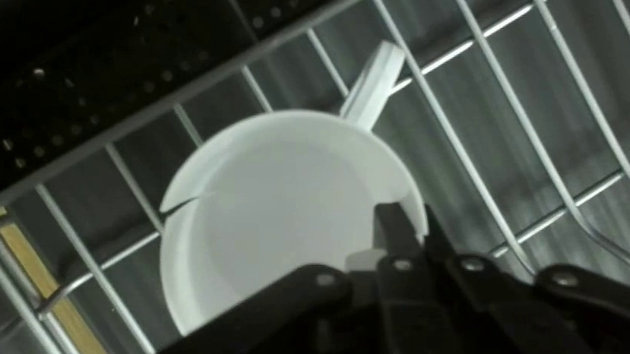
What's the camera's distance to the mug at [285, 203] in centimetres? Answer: 18.5 centimetres
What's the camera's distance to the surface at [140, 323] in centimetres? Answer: 23.8 centimetres
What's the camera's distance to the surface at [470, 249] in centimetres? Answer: 25.9 centimetres
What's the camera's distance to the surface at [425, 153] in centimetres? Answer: 25.0 centimetres
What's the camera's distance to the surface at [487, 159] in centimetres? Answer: 25.5 centimetres
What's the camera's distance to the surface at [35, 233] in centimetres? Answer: 22.7 centimetres
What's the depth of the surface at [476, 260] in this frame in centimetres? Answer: 13.0 centimetres
